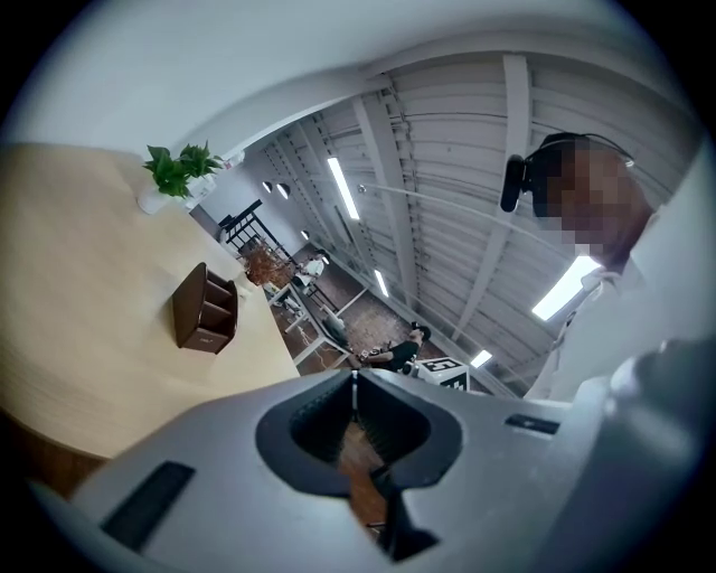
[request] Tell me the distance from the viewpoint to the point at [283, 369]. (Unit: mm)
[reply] 523 millimetres
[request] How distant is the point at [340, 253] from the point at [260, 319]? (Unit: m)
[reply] 3.788 metres
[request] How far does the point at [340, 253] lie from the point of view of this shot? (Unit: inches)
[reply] 170.0 inches
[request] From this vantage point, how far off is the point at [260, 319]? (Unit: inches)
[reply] 25.8 inches
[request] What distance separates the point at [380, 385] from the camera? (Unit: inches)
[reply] 3.1 inches
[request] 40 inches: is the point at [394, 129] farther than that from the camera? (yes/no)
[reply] yes
